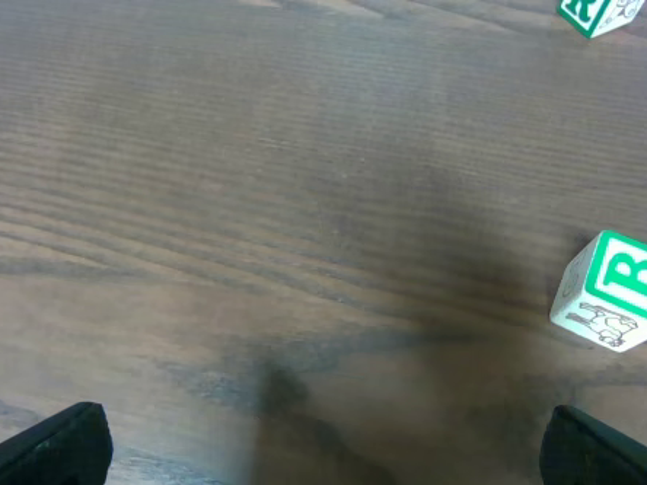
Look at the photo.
To be in line with the cube near x=614, y=306, the fingertips should slide 4in to the right.
The approach-axis offset between the TCP and the cube near x=614, y=306 is 3in.
